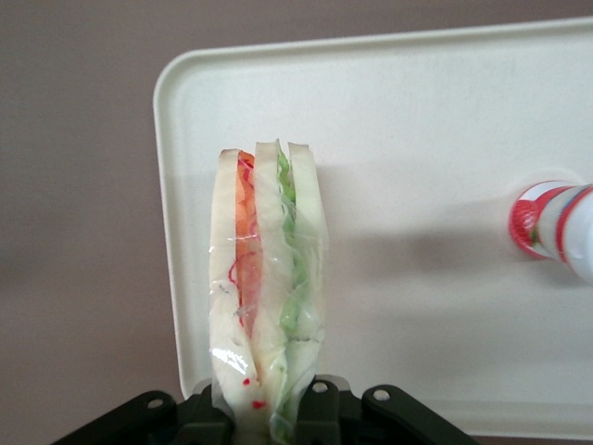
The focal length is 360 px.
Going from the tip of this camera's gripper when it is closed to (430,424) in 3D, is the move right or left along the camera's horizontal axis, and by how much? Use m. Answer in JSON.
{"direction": "right", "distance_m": 0.047}

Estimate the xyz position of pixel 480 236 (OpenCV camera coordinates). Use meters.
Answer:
(0.118, 0.006, 0.233)

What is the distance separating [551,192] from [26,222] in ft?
1.17

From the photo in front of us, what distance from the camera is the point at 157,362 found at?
278 millimetres

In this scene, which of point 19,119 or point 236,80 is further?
point 19,119

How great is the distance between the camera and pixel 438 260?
238mm

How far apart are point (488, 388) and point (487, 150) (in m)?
0.16

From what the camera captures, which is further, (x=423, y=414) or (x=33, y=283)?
(x=33, y=283)

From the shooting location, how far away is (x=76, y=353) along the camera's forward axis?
28.5 centimetres

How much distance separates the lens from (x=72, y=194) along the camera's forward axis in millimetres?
265

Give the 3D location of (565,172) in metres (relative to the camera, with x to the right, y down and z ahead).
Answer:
(0.165, -0.034, 0.221)

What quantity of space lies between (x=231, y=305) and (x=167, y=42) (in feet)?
0.70

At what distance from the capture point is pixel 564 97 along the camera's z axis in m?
0.21

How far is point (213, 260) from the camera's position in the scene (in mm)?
110

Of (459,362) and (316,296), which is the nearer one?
(316,296)

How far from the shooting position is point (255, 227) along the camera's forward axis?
11.4 cm

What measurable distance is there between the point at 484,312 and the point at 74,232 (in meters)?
0.30

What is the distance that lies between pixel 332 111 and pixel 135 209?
0.512ft

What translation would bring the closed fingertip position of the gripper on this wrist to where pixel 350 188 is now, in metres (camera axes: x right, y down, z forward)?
(0.046, -0.078, 0.075)

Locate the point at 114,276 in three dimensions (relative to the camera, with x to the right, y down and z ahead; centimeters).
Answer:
(-14.0, 3.7, 27.1)

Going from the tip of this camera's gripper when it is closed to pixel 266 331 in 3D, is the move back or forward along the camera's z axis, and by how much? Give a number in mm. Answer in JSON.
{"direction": "back", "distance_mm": 61}

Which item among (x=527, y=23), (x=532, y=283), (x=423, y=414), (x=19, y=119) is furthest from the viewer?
(x=19, y=119)

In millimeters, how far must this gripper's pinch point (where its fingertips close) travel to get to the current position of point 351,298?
99

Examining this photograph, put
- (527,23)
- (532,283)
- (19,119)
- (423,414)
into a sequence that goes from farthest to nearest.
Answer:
(19,119) → (532,283) → (527,23) → (423,414)

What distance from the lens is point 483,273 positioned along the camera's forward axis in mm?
236

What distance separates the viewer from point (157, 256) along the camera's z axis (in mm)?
265

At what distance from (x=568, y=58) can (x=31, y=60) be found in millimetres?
351
